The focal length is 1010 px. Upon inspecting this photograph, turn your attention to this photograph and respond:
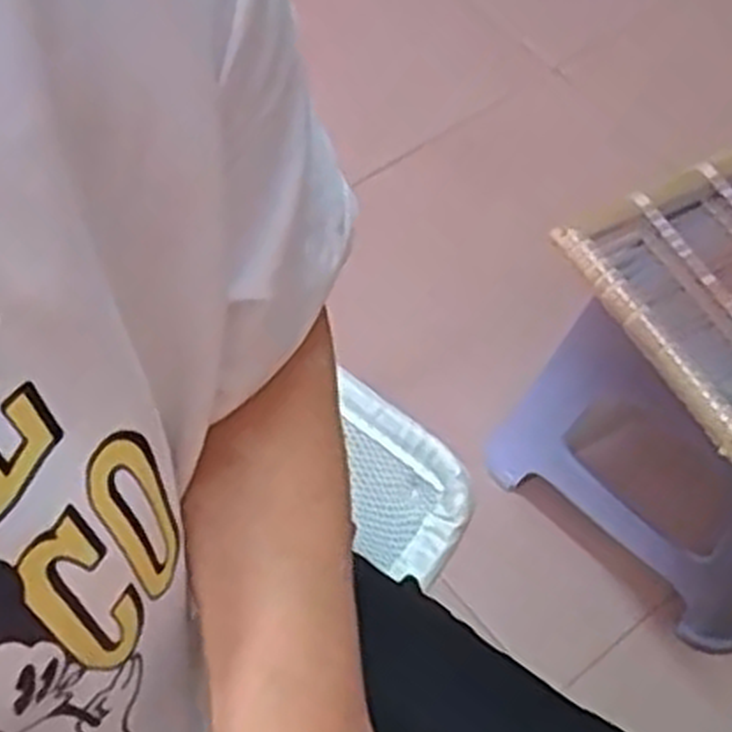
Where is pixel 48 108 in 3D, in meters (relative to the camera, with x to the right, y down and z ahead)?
(-0.068, -0.055, 0.219)

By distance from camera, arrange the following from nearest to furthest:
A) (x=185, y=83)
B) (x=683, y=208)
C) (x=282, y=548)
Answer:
(x=185, y=83) → (x=282, y=548) → (x=683, y=208)

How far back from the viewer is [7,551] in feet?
0.805

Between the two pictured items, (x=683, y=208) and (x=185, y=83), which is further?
(x=683, y=208)

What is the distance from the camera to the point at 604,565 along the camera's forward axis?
1.001 m

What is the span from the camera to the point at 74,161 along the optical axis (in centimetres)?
22.9

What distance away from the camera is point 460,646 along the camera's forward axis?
0.512m

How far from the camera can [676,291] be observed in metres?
0.811

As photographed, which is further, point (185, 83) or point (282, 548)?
point (282, 548)

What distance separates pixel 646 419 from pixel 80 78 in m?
0.775

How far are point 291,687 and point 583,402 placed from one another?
2.168 ft

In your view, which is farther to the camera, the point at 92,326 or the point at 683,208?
the point at 683,208

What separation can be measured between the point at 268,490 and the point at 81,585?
0.081m

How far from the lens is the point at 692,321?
31.36 inches

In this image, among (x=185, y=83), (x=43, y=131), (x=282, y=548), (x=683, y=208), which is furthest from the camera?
(x=683, y=208)

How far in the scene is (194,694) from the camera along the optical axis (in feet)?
1.173

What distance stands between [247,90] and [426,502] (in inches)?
15.78

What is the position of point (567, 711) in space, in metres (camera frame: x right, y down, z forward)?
(0.100, 0.171, 0.496)

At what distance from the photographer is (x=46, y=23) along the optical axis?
21.2 cm

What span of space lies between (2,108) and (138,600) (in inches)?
5.96

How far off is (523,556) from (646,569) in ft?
0.433

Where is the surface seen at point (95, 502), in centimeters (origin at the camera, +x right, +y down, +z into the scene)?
(-7.3, 3.7, 27.2)

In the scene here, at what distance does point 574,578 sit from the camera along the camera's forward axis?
40.16 inches
